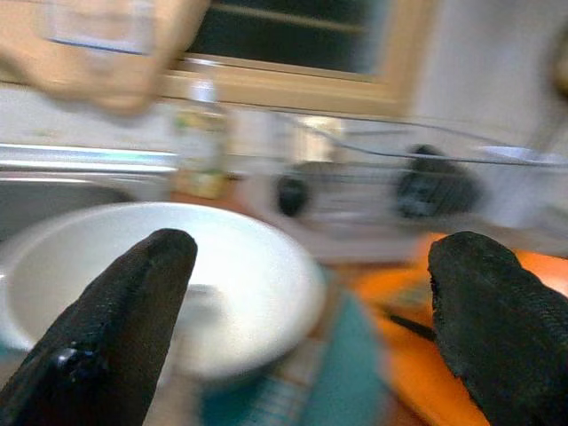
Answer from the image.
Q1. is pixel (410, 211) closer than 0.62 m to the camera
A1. yes

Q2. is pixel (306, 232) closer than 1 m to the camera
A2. yes

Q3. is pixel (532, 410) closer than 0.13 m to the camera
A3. yes

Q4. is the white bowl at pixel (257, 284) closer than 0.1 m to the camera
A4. no

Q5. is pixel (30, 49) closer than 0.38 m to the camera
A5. no

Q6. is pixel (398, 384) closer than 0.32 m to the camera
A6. yes

